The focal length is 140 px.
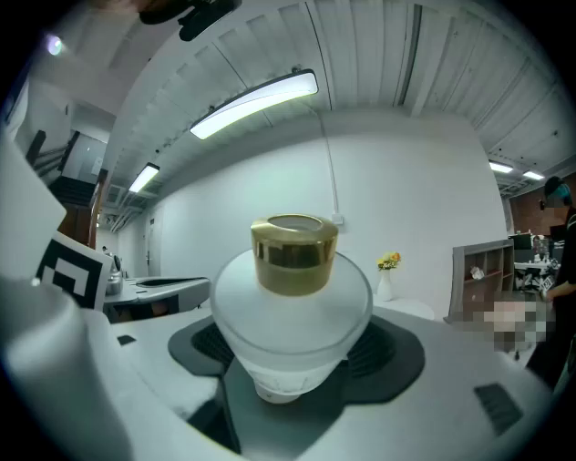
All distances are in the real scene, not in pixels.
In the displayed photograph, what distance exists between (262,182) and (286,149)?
435mm

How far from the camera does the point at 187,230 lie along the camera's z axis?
1833mm

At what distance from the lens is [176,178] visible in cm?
222.0

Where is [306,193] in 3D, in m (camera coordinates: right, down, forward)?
(0.168, -0.333, 1.209)

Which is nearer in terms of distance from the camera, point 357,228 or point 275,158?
point 357,228

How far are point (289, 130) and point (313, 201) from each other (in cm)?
92.2

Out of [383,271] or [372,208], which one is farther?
[372,208]

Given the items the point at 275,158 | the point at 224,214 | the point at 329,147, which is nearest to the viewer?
the point at 329,147

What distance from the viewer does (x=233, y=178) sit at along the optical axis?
5.146ft

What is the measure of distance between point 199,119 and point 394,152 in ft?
5.905

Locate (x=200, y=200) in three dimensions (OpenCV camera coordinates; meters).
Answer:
(-1.253, -0.431, 1.770)

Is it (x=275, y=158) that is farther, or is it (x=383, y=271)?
(x=275, y=158)

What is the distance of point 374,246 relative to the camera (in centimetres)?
96.2

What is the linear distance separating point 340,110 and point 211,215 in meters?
1.968

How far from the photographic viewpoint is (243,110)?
2.987 feet

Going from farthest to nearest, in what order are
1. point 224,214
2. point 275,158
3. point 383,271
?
1. point 224,214
2. point 275,158
3. point 383,271

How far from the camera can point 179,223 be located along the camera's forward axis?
1.951 meters

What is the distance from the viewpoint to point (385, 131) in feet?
3.239

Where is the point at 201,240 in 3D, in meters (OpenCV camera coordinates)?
(-1.158, 0.138, 1.670)

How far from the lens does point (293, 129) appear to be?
1344 mm

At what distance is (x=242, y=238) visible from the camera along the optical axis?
1.413 meters

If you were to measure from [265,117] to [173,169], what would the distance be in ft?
6.466

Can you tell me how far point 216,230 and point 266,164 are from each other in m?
0.978
